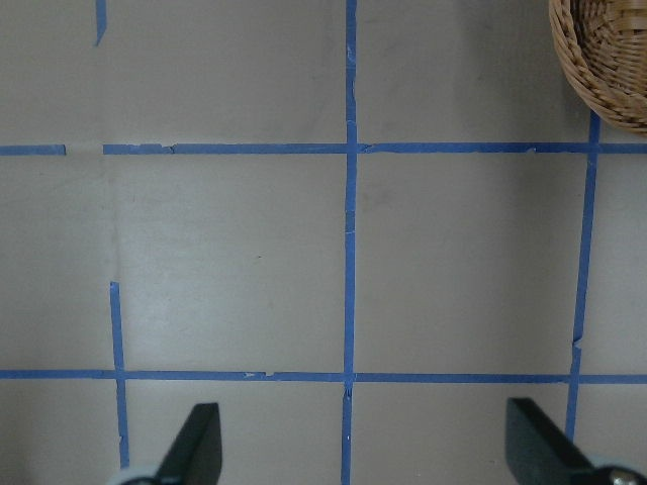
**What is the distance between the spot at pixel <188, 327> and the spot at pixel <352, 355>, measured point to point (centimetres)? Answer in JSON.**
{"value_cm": 17.4}

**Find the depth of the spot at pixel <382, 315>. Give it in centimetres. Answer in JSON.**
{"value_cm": 48.7}

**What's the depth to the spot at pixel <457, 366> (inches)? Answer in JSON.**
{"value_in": 19.4}

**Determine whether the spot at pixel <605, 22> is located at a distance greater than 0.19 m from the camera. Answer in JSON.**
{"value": true}

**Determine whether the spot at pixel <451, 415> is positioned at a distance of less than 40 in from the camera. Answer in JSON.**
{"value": true}

